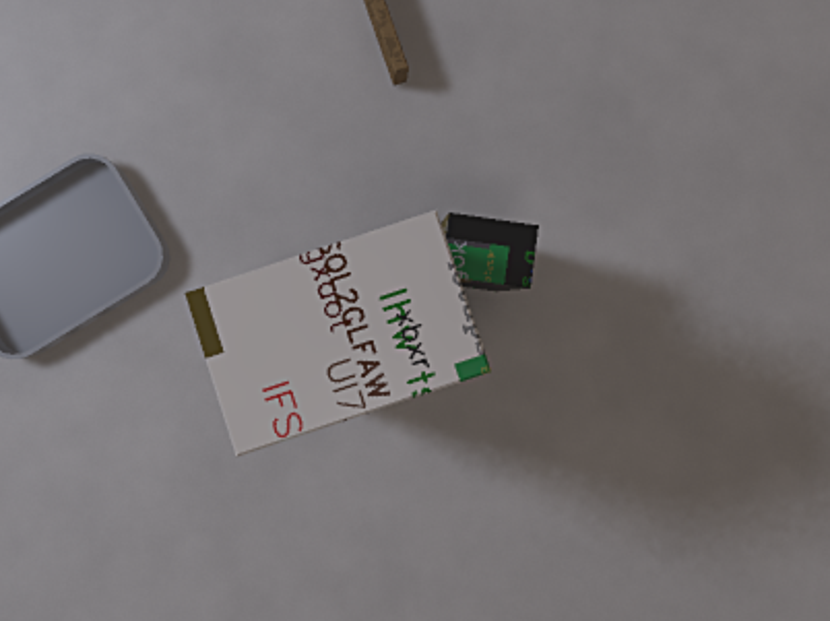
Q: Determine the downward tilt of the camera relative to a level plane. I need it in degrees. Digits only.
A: 87
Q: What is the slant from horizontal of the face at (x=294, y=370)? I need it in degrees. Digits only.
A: 0
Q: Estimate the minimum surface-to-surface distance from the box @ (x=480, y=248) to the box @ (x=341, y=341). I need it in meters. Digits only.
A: 0.005
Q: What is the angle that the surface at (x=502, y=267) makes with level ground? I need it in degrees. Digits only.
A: 0
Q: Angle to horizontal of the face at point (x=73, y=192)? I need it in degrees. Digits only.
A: 0
